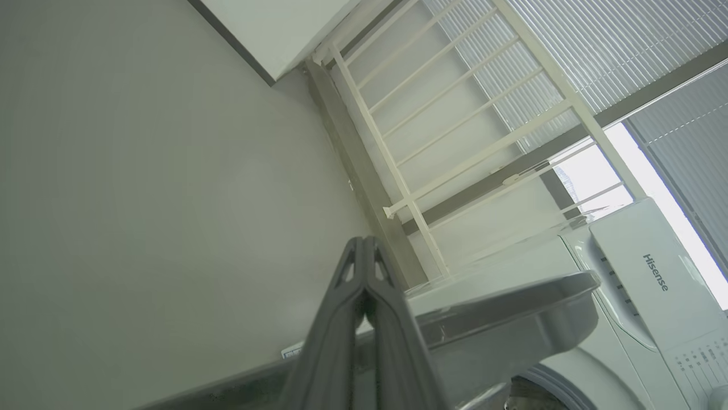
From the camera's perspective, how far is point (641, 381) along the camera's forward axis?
0.363 m

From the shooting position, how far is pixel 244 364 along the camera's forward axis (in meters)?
0.643

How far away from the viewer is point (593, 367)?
0.382 meters

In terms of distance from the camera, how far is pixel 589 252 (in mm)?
403

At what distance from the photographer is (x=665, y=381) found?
0.350 meters

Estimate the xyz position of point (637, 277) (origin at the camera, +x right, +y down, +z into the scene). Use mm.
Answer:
(387, 112, 375)

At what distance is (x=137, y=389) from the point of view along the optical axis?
0.466m

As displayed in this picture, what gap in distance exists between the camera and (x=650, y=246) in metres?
0.375

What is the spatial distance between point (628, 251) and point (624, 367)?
6.43 inches

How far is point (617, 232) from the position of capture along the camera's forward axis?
391 mm

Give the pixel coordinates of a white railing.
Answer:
(455, 142)

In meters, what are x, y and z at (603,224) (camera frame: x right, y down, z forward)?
(0.354, 0.039, 0.399)
